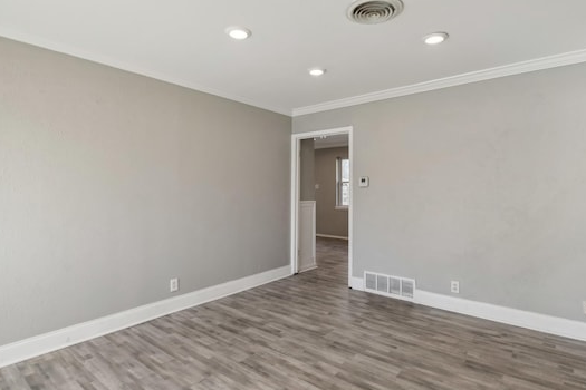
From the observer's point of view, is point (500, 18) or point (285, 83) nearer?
point (500, 18)

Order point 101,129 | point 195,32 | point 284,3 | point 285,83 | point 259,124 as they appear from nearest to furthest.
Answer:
point 284,3 → point 195,32 → point 101,129 → point 285,83 → point 259,124

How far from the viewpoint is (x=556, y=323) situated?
2.85 meters

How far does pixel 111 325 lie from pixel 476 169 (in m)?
3.99

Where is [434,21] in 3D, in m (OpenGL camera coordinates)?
(1.03, 1.26, -2.21)

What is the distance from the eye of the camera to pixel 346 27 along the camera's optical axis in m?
2.30

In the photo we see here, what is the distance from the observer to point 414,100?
12.1 ft

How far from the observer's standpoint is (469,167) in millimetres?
3327

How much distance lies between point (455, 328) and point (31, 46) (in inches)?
177

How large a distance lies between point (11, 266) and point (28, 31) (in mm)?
1835

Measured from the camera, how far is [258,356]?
8.34 feet

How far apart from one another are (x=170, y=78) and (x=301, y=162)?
255 cm

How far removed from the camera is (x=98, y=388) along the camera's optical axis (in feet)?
7.02

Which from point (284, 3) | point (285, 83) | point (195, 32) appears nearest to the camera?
point (284, 3)

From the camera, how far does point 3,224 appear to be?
2.40 m

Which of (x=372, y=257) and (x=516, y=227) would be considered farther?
(x=372, y=257)

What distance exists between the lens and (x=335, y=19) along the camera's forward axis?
2.20m

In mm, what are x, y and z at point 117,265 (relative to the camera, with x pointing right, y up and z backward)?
(-1686, -681, -3021)

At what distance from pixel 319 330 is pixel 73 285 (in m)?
2.25

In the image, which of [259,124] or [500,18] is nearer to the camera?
[500,18]

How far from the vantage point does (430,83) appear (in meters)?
3.49

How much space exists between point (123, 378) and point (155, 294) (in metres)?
1.11

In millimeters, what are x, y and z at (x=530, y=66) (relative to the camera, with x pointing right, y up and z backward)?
(2299, 1247, -2932)
